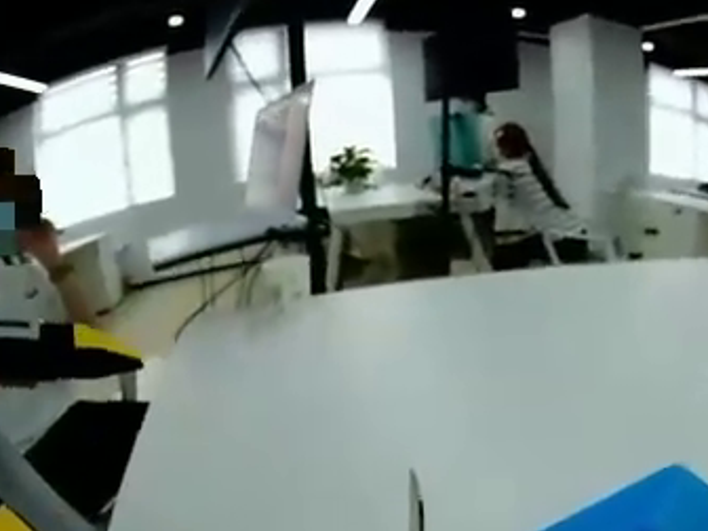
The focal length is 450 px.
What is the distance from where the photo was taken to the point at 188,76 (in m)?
3.971

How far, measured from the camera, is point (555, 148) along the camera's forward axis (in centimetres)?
399.8

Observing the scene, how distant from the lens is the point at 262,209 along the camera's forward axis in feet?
2.783

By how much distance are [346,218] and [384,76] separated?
2763 mm

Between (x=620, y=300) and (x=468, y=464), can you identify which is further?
(x=620, y=300)

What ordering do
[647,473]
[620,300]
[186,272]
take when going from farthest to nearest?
[186,272] → [620,300] → [647,473]

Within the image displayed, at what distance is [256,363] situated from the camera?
0.474 meters

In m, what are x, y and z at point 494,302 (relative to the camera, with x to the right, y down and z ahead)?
(0.194, 0.048, 0.597)

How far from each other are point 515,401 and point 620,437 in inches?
3.83

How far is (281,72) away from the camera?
409.0 centimetres

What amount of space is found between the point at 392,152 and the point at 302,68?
3687 millimetres

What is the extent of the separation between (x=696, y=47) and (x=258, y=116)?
5.227 metres

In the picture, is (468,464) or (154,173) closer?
(468,464)

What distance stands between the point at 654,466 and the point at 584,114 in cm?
406.4

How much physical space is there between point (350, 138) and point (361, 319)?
3962mm

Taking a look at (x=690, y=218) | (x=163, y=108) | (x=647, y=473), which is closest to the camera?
(x=647, y=473)

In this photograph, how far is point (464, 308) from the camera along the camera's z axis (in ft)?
1.899

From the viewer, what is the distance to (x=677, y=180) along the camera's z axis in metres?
4.418

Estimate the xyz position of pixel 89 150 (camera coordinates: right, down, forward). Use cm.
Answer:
(-268.8, -130.0, 388.8)

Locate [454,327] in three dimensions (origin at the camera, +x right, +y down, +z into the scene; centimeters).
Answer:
(11.9, 7.3, 51.8)

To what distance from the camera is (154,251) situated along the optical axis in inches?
26.42

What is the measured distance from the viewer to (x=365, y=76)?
4.223 metres

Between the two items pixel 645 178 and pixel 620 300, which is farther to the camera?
pixel 645 178
